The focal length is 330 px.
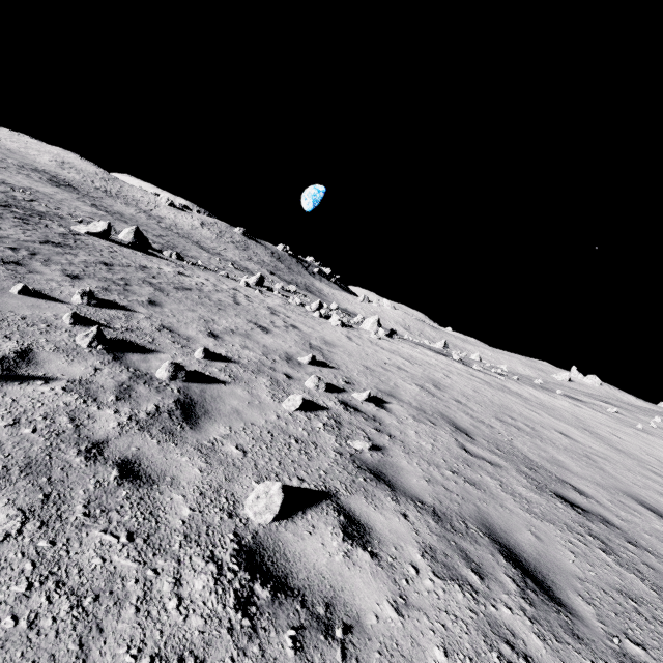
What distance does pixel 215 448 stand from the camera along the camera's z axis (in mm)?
3527

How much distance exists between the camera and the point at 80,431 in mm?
3014

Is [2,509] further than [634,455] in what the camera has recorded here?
No

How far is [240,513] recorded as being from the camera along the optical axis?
2773 mm

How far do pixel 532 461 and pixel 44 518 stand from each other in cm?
818

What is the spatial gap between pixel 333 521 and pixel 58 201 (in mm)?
40908

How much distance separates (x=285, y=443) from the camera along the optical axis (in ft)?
13.6

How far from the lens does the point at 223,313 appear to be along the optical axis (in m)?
10.9

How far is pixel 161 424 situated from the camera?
3.58 m

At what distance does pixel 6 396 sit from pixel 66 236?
15751mm

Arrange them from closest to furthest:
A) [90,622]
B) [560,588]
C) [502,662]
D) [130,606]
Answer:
[90,622], [130,606], [502,662], [560,588]

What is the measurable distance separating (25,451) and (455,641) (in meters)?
3.50

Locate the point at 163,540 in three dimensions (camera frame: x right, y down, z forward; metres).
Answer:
(-1.16, 1.44, 2.28)

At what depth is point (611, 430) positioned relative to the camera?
1348cm

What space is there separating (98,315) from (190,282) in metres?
9.85

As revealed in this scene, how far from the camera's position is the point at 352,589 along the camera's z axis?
2.45 m

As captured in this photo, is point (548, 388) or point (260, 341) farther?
point (548, 388)

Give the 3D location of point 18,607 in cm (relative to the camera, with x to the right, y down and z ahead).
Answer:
(-155, 137, 164)

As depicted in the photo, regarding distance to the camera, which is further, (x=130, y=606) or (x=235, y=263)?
(x=235, y=263)

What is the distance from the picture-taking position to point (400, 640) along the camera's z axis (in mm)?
2207

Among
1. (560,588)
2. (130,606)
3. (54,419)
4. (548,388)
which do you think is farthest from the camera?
(548,388)

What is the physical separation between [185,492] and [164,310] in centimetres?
679

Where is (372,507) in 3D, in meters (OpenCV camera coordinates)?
(0.43, 1.87, 3.52)
